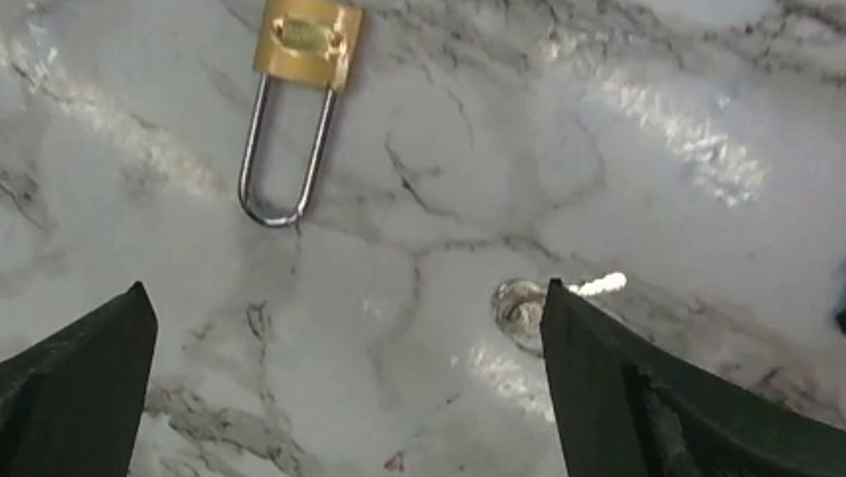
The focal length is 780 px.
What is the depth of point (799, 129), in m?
0.239
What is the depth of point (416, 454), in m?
0.269
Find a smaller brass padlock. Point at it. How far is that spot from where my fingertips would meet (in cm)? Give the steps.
Where the fingertips would meet: at (345, 307), depth ≈ 14.9 cm
Smaller brass padlock: at (307, 40), depth ≈ 23.3 cm
Ahead = object depth − fingertip depth = 23.3 − 14.9 = 8.4 cm
Right of the fingertips ≈ -1.5 cm
Down from the fingertips ≈ -6.9 cm
Straight-line distance = √(ahead² + right² + down²) = √(8.4² + (-1.5)² + (-6.9)²) = 11.0 cm
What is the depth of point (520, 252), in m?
0.252
